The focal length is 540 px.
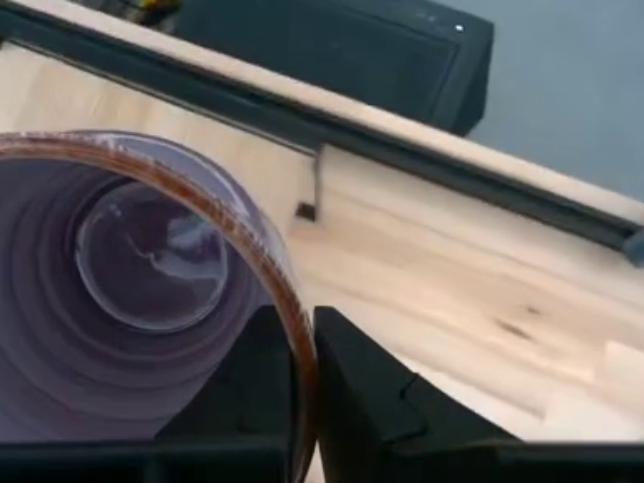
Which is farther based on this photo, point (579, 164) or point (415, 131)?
point (579, 164)

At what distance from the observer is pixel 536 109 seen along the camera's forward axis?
1351 millimetres

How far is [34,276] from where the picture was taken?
0.135 meters

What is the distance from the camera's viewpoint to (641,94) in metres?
1.360

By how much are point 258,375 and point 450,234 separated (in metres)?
0.373

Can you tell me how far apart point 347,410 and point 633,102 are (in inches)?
59.36

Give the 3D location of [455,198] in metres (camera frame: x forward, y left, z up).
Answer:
(0.435, -0.102, 0.034)

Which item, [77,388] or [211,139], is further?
[211,139]

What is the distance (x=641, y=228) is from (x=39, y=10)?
0.516 meters

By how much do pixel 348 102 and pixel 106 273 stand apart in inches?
12.90

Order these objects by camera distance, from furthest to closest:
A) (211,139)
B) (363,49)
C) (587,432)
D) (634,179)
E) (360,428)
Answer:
(634,179), (363,49), (587,432), (211,139), (360,428)

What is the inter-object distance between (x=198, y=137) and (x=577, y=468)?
277 millimetres

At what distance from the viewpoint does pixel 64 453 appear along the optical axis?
0.111 ft

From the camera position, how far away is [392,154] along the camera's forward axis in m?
0.432

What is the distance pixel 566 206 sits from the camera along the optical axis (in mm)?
427

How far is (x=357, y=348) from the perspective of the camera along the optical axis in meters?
0.087

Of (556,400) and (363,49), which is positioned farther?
(363,49)

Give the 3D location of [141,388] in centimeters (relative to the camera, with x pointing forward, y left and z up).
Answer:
(14.0, 4.8, -3.9)

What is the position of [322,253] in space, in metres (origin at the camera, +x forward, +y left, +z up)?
(0.432, 0.001, -0.009)

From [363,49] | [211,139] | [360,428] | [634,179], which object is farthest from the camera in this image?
[634,179]

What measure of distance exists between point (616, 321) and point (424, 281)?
139 millimetres

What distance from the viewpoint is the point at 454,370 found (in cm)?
42.0

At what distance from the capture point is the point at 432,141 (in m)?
0.435
